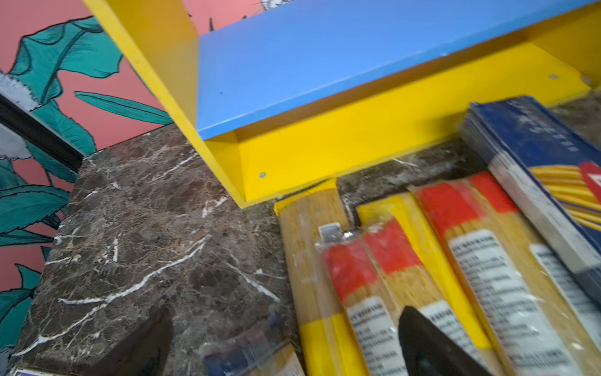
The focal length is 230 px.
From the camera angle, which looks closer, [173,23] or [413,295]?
[413,295]

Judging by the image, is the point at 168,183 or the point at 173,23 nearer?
the point at 173,23

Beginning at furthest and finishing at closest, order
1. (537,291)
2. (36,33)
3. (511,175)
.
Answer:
(36,33), (511,175), (537,291)

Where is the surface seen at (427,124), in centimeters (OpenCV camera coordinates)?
(18.0, -8.6, 34.5)

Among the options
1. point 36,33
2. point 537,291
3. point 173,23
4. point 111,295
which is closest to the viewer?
point 537,291

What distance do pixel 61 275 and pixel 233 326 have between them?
11.67 inches

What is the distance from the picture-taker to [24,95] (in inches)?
15.35

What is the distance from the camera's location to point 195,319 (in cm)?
26.5

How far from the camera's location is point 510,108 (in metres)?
0.238

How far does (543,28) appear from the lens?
1.205ft

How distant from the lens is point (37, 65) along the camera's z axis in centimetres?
36.6

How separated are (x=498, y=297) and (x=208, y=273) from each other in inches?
11.42

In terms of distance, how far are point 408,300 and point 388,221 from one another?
0.070m

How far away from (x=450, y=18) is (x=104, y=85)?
1.820 ft

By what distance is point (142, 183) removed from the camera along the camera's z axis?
399mm

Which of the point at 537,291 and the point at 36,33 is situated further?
the point at 36,33

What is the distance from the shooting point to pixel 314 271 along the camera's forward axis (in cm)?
24.3

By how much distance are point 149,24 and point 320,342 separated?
295 millimetres

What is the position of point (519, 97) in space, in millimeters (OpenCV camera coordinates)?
(221, -86, 251)

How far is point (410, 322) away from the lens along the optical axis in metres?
0.091

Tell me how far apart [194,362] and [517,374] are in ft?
0.915

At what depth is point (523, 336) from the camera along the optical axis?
173 millimetres

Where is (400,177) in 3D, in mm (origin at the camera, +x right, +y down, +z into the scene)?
(132, -13, 318)
